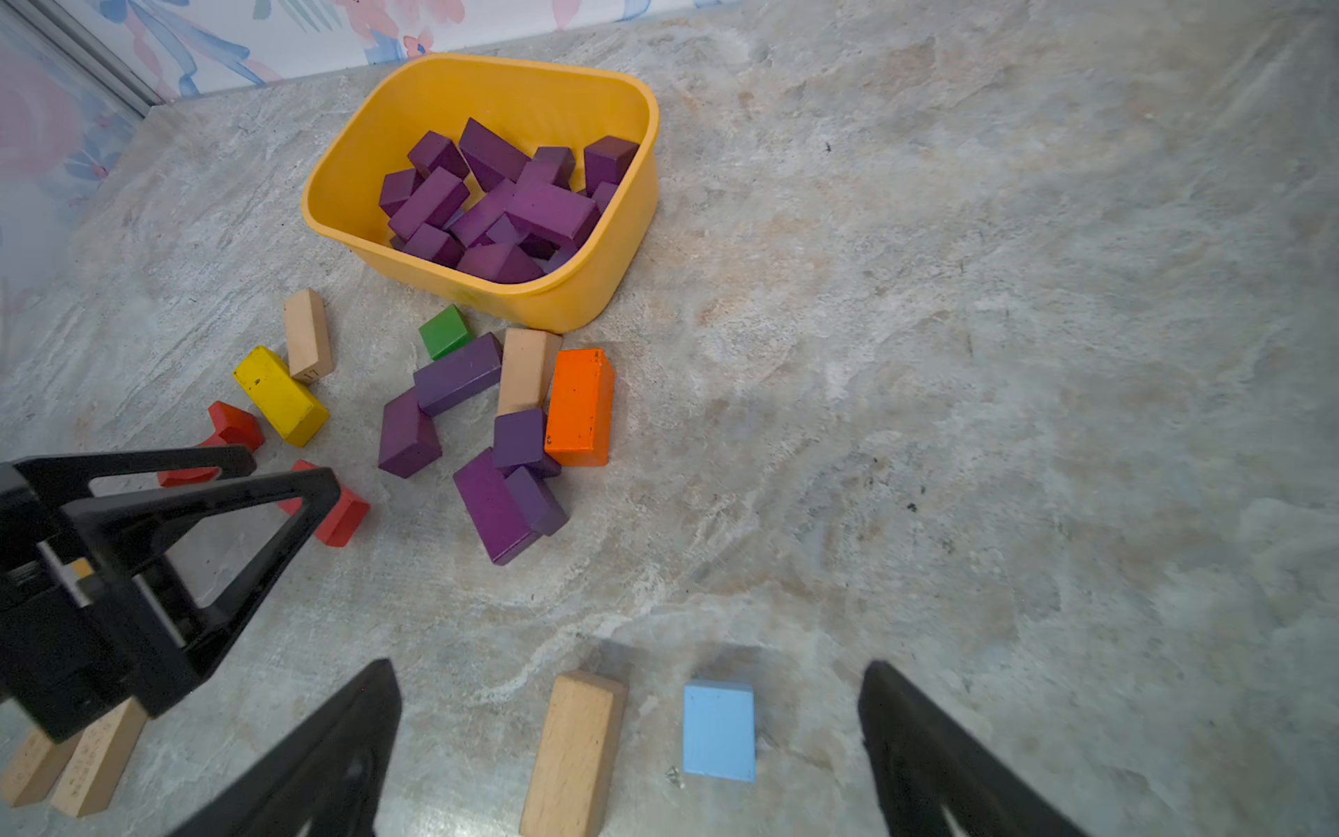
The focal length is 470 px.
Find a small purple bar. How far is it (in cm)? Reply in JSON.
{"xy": [411, 446], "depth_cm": 31.1}
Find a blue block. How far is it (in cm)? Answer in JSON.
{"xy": [718, 704], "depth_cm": 21.7}
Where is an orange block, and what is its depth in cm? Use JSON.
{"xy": [583, 373], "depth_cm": 29.0}
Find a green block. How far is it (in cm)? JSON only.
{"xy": [443, 333], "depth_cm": 34.9}
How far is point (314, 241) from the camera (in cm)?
45.6
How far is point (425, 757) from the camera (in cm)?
26.4
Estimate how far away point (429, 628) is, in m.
0.289
